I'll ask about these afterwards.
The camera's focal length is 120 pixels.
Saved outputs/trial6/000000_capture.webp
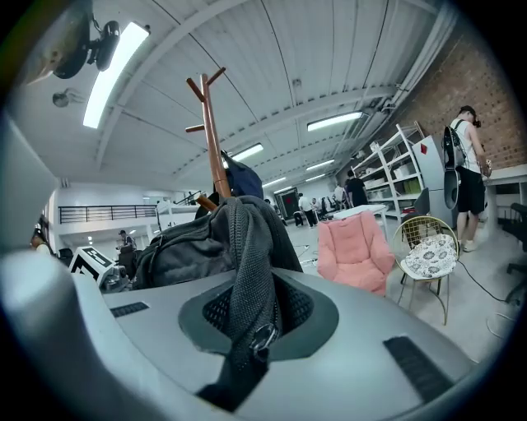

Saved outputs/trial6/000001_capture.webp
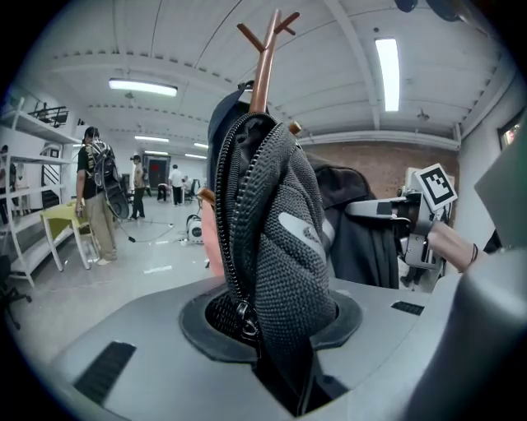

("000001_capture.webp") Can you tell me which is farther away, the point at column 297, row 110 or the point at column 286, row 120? point at column 286, row 120
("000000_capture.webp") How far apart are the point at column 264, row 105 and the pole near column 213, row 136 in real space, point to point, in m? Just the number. 2.18
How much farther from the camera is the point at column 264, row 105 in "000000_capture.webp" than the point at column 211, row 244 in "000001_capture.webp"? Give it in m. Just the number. 0.66
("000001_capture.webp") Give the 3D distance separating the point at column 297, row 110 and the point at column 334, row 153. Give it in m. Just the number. 1.46
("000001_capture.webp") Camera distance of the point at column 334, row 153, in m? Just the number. 2.88
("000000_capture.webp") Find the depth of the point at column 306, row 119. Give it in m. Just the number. 2.38
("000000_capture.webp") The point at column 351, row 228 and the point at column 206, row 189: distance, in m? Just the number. 4.56
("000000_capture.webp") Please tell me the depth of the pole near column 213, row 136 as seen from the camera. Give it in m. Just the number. 0.30
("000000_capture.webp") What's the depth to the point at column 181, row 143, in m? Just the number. 2.01
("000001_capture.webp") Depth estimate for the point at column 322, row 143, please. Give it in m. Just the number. 3.08
